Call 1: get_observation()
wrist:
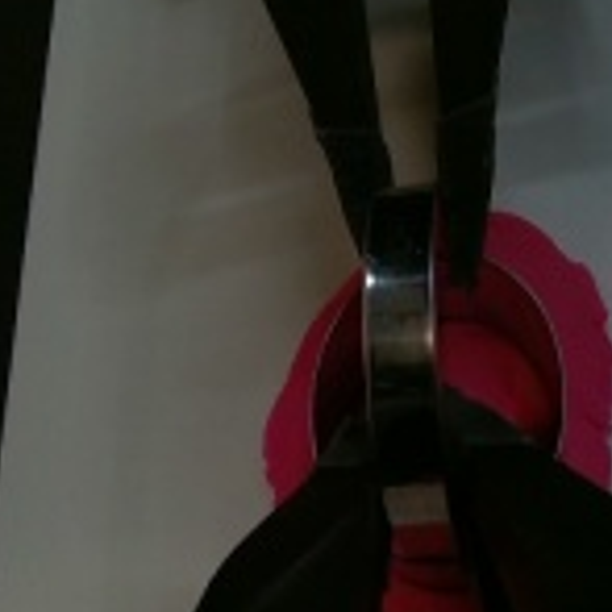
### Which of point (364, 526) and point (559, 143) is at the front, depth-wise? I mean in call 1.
point (364, 526)

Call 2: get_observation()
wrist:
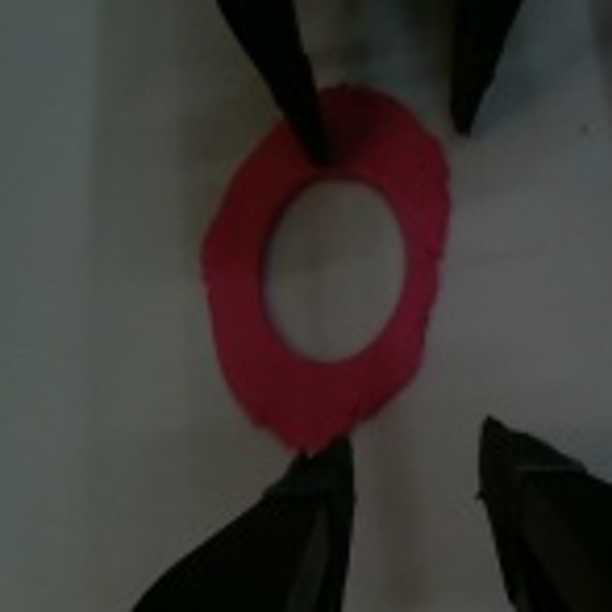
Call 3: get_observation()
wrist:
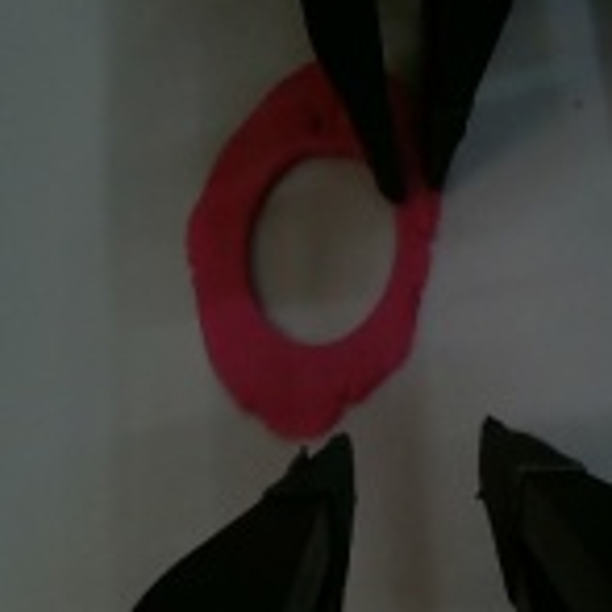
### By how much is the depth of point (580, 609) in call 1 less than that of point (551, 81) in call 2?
6.4 inches

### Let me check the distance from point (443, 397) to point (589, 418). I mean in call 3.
1.8 inches

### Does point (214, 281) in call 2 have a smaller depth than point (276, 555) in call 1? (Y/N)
N

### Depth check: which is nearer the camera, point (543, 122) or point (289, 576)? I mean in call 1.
point (289, 576)

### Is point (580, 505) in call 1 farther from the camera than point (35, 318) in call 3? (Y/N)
N

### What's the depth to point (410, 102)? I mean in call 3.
9.3 inches

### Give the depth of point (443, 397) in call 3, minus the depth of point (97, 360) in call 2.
-1.7 inches

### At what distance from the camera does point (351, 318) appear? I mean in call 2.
9.1 inches

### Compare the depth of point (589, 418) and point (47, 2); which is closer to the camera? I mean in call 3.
point (589, 418)

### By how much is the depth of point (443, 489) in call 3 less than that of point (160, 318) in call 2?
1.9 inches

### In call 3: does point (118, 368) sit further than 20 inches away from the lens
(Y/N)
N

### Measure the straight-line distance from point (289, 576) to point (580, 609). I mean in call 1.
1.5 inches

